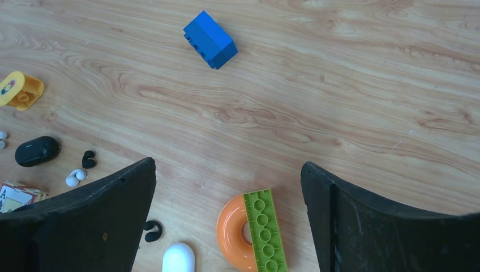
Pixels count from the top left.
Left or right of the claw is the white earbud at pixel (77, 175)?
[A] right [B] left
[B]

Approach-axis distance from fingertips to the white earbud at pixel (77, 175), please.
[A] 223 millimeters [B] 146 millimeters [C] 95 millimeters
[C]

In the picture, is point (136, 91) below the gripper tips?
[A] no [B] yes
[A]

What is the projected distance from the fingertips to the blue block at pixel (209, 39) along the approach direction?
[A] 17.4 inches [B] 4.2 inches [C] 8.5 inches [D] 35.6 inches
[C]

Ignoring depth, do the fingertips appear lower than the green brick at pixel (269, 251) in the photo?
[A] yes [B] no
[B]

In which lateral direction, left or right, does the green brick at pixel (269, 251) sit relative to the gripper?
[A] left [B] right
[B]

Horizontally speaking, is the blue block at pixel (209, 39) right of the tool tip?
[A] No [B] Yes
[A]

